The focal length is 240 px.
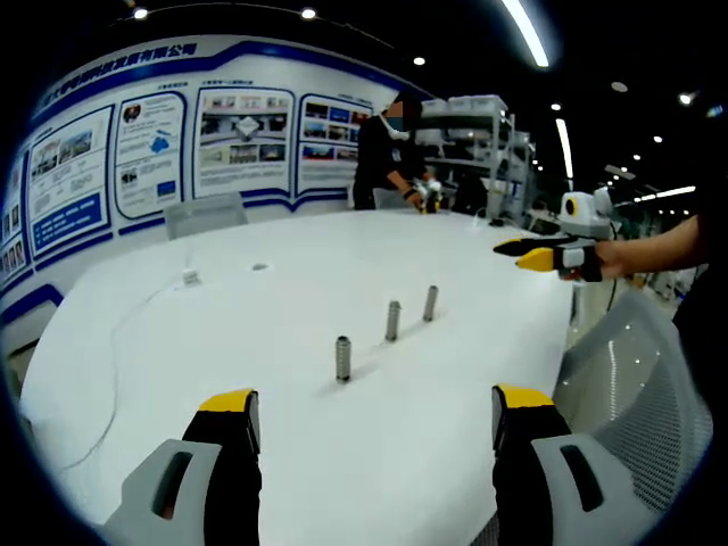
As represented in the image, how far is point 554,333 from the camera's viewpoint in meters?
0.335

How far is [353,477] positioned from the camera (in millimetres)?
148

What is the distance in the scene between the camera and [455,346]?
0.316m

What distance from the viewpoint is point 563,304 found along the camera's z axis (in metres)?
0.439

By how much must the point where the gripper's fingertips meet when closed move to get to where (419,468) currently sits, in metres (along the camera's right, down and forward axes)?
(0.038, 0.103, 0.041)

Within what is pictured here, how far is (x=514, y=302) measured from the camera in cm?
44.5

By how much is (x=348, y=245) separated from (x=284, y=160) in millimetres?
1808

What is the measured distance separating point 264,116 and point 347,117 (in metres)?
0.951

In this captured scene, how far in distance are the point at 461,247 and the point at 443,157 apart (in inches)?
72.72

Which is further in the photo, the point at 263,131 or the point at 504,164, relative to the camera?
the point at 504,164

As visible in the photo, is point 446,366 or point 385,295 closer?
point 446,366

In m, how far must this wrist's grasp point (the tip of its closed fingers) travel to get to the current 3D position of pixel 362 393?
0.138

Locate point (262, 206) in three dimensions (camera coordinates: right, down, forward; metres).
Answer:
(-1.034, -0.689, 2.052)

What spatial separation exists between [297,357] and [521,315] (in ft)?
1.309

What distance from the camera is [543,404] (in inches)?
2.83

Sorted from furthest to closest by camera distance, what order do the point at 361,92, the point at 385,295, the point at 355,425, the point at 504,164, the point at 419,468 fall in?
1. the point at 504,164
2. the point at 361,92
3. the point at 385,295
4. the point at 355,425
5. the point at 419,468

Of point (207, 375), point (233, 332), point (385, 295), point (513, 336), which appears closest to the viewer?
point (207, 375)

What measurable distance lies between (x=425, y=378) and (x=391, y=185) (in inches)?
56.47

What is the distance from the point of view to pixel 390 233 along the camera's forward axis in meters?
0.901

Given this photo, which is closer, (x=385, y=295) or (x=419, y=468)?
(x=419, y=468)

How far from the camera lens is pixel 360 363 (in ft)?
0.920

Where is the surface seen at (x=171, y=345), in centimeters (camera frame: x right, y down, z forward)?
(-29.1, 9.6, 25.1)

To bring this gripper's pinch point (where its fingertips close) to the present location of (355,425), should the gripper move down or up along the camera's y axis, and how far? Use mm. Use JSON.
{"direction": "down", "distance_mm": 81}

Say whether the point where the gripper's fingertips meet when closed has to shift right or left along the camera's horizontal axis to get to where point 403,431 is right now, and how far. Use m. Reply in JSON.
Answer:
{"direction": "right", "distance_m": 0.027}

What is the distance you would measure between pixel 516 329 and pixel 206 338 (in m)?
0.494

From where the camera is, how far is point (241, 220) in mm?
1056

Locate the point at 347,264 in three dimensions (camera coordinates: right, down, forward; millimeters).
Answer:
(-57, -35, 581)
